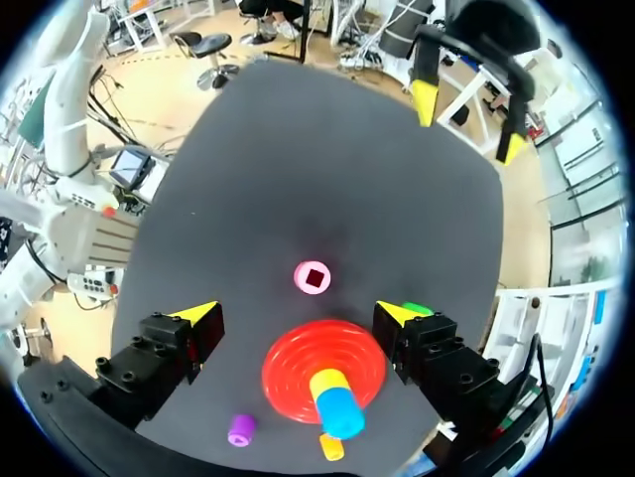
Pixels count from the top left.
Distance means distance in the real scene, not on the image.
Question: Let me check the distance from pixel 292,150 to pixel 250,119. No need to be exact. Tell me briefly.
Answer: The distance is about 10 centimeters.

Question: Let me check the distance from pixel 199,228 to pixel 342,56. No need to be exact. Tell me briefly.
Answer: The distance is about 185 centimeters.

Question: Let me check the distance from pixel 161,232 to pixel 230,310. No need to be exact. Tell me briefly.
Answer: The distance is about 16 centimeters.

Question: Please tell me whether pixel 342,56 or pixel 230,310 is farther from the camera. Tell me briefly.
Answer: It would be pixel 342,56.

